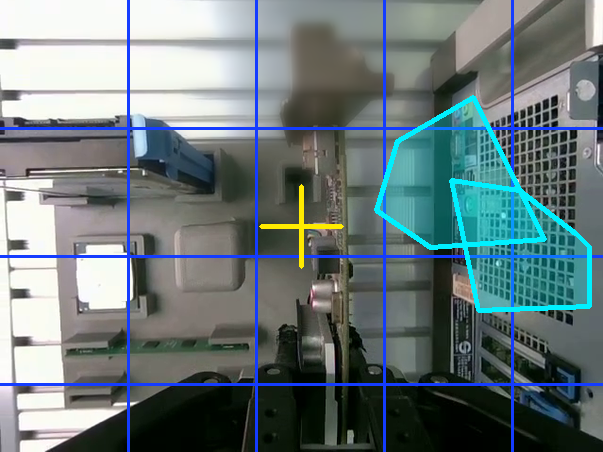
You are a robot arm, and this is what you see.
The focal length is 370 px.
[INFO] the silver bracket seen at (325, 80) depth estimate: 97 mm
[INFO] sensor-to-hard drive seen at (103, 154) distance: 147 mm
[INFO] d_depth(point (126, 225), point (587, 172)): 134 mm
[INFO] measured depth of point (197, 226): 163 mm
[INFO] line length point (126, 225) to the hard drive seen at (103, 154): 163 mm
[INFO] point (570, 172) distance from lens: 172 mm
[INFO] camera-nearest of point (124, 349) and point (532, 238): point (532, 238)
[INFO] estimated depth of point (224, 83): 301 mm
